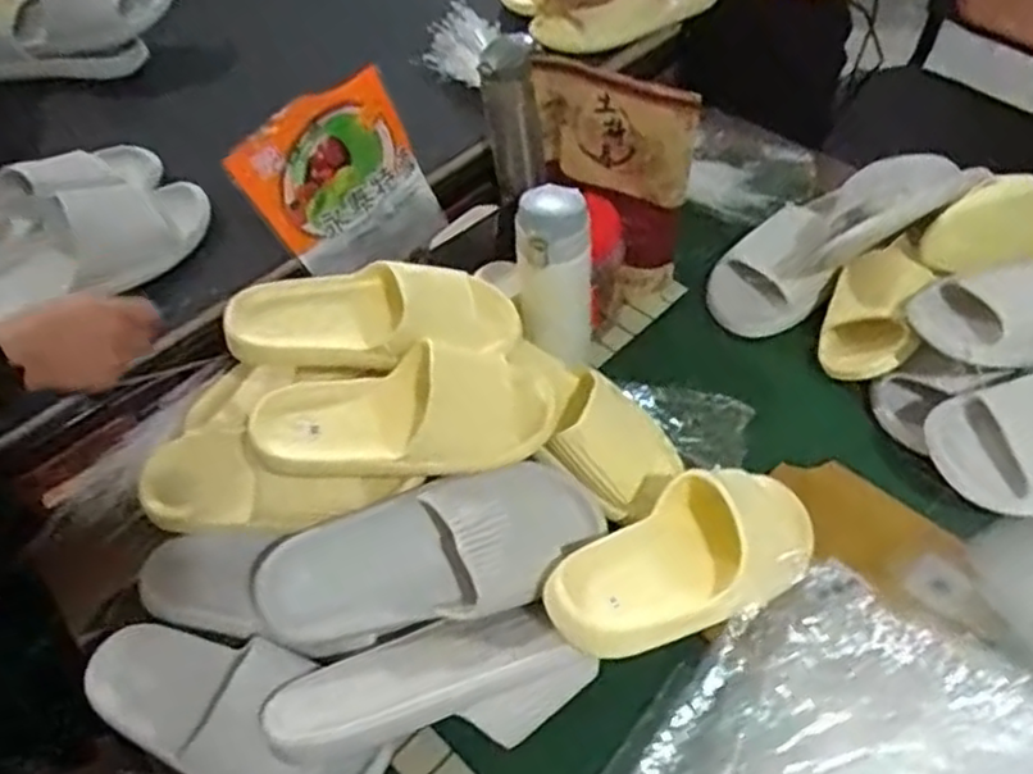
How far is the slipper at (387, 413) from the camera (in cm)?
71.9
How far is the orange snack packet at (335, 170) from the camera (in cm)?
89.6
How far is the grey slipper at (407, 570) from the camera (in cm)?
68.8
